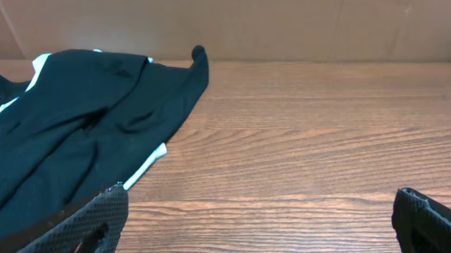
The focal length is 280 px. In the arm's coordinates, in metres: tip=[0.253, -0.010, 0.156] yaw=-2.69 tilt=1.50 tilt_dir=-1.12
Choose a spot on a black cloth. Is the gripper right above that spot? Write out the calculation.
Black cloth: pixel (77, 134)
Spot straight below the gripper: below the image
Gap right in the image: about -0.210 m
Gap up in the image: about 0.194 m
Image right, in the arm's axes = (cos(yaw), sin(yaw)) = (cos(-2.69), sin(-2.69)) = (-0.900, -0.436)
Image up, in the arm's axes = (-sin(yaw), cos(yaw)) = (0.436, -0.900)
Move = gap right * image right + gap up * image up = -0.210 * (-0.900, -0.436) + 0.194 * (0.436, -0.900) = (0.274, -0.083) m
Target = tip + move = (0.253, -0.010) + (0.274, -0.083) = (0.527, -0.093) m
Length of the move = sqrt(0.274^2 + (-0.083)^2) = 0.286 m
Lined up (within 0.02 m)? 0.286 >= 0.02, so no
